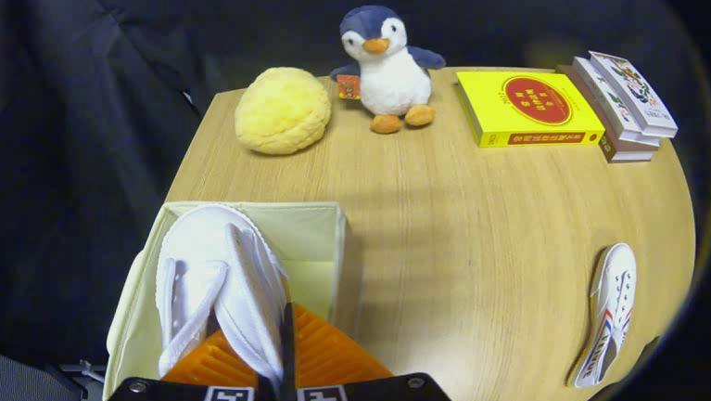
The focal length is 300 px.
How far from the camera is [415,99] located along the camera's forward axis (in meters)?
0.460

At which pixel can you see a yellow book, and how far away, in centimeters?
(529, 109), 44.3 centimeters

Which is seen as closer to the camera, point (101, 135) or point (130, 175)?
point (101, 135)

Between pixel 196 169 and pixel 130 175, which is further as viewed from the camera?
pixel 130 175

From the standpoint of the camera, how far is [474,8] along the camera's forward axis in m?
0.497

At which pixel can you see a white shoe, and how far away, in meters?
(221, 281), 0.114 meters

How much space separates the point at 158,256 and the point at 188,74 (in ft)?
2.583

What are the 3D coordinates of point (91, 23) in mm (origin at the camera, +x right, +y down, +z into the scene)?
(-652, -542, 432)

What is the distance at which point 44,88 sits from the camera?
40.4cm

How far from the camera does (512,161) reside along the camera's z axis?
43.8 centimetres

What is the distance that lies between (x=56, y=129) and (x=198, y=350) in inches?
33.08

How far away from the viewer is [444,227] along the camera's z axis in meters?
0.399

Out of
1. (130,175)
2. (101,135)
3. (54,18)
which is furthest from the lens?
(130,175)

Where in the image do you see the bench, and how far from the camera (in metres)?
(469, 244), 0.380 metres

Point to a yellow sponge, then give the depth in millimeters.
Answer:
(285,110), 419 millimeters

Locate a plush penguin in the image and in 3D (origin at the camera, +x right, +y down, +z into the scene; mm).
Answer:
(387, 68), at (60, -226, 424)

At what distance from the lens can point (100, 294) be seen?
2.039 ft

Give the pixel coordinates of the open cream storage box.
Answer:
(321, 244)

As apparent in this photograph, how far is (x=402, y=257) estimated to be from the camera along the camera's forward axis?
0.385m

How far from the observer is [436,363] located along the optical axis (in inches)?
11.95

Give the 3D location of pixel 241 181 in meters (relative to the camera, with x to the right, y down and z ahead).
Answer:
(-0.193, -0.037, 0.492)

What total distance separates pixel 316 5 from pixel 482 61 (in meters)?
0.415

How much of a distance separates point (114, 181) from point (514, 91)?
1.059m
